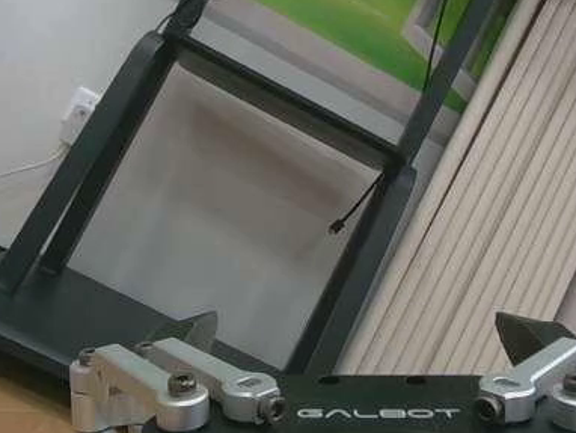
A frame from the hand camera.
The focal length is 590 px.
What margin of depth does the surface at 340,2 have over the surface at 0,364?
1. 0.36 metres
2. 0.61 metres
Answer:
1. 0.36 metres
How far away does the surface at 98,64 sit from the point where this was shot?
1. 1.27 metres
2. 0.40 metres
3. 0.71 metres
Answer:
1. 1.27 metres
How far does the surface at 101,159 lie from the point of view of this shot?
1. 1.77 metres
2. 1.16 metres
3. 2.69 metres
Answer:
2. 1.16 metres
